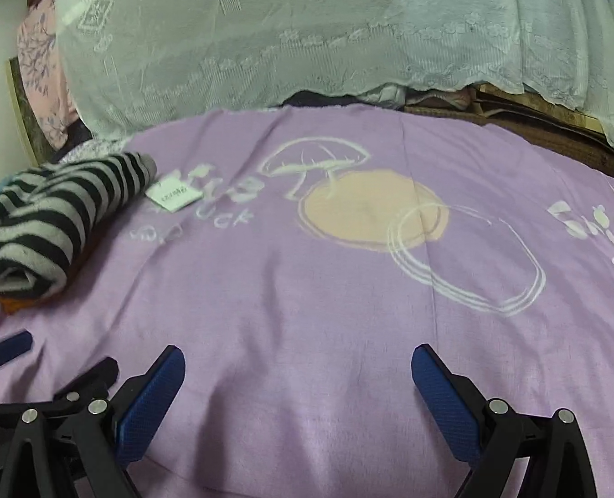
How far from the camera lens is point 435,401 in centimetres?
8.7

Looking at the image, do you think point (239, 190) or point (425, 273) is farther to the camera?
point (239, 190)

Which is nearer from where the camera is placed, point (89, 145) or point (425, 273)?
point (425, 273)

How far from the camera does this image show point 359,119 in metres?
0.46

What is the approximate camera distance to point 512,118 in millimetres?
500

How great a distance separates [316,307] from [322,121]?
1.339ft

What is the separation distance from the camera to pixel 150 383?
7.6 cm

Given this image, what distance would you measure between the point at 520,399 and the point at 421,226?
0.556ft

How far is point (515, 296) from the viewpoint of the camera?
0.17 m

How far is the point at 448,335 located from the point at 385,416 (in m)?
0.06

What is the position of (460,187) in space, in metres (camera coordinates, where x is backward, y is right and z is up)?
(-0.298, 0.185, 0.077)

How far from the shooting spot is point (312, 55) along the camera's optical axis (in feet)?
1.90

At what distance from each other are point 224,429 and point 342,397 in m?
0.06

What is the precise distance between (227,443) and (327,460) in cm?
5.1

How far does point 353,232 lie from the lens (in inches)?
9.62

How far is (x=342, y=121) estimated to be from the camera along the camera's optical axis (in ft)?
1.53

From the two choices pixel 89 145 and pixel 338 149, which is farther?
pixel 89 145

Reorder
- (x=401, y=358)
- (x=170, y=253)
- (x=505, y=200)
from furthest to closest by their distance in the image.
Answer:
(x=505, y=200)
(x=170, y=253)
(x=401, y=358)

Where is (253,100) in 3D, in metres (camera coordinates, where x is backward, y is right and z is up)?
(-0.677, -0.140, 0.406)

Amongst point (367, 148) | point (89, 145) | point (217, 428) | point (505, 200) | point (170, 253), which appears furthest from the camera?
point (89, 145)

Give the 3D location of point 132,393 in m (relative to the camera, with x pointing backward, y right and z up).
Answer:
(-0.068, -0.056, -0.045)

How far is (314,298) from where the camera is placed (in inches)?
7.31

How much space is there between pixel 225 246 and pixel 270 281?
6.4 cm
